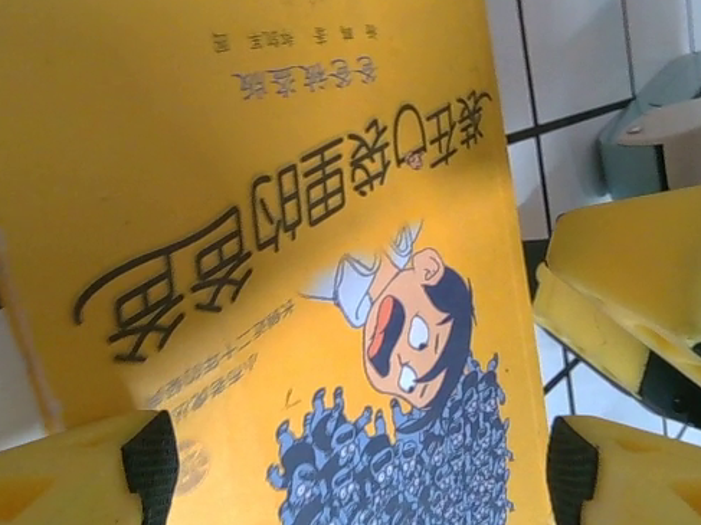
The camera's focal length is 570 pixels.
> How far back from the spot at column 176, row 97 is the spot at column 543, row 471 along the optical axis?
3.7 inches
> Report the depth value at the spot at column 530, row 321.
7.3 inches
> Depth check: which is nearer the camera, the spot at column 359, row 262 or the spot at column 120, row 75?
the spot at column 120, row 75
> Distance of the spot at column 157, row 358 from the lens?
3.9 inches
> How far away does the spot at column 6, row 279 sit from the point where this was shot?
3.4 inches
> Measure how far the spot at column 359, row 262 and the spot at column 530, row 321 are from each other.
3.2 inches
